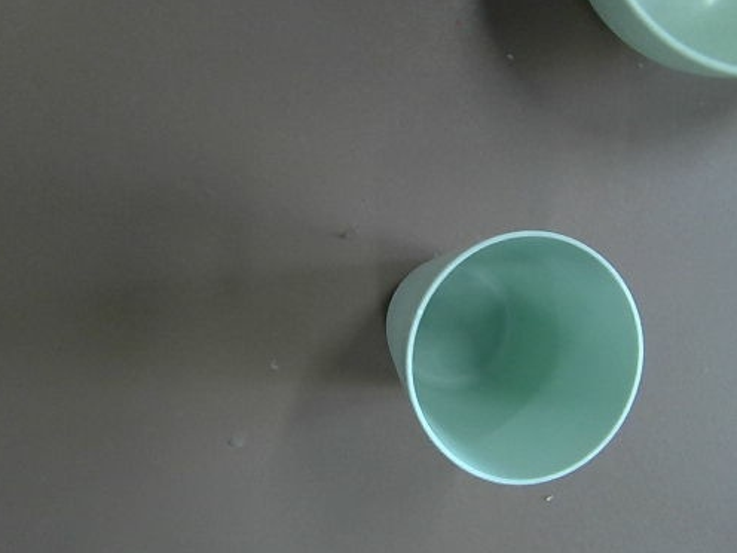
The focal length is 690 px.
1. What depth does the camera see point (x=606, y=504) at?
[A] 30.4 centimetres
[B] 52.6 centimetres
A
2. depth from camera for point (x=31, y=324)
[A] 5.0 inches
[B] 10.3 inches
B
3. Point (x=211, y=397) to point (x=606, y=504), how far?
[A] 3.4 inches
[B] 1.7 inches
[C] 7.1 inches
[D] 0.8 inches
C
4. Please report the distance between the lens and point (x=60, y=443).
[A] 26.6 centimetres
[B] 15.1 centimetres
A
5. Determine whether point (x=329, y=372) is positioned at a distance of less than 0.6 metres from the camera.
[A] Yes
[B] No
A
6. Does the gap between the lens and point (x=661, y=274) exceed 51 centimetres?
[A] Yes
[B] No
B
